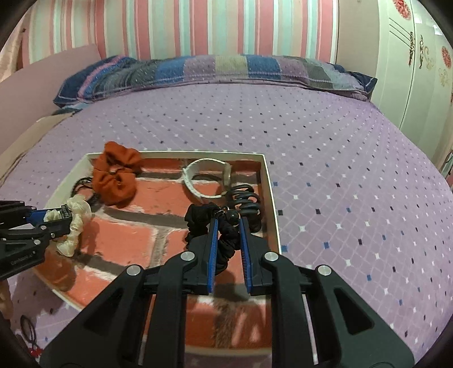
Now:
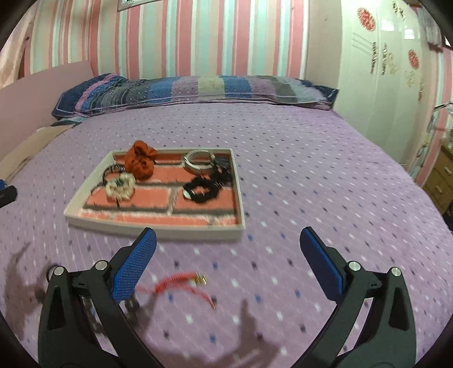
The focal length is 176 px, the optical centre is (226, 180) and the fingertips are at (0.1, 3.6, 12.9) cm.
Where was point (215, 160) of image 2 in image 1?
[229, 186]
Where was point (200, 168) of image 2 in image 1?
[204, 197]
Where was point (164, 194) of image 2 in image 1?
[146, 239]
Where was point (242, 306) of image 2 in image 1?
out of view
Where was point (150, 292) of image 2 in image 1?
out of view
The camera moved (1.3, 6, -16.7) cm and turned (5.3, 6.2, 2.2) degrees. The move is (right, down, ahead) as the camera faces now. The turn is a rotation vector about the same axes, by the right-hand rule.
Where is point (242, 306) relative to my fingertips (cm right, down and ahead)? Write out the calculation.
Match in image 1: out of view, so can't triangulate
Depth ≈ 16.7 cm
Right of the camera ≈ 1.9 cm
Down from the camera ≈ 14.9 cm
From the fingertips = (right, down, depth) - fingertips = (1.9, 14.9, 16.7) - (0.1, 3.6, 12.9) = (1.8, 11.3, 3.8) cm
Between the fingers? no
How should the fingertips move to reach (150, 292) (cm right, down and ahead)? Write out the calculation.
Match in image 1: out of view, so can't triangulate
Depth ≈ 17.2 cm
Right of the camera ≈ -9.6 cm
Down from the camera ≈ 14.2 cm
From the fingertips = (right, down, depth) - fingertips = (-9.6, 14.2, 17.2) - (0.1, 3.6, 12.9) = (-9.7, 10.6, 4.3) cm
Between the fingers? no
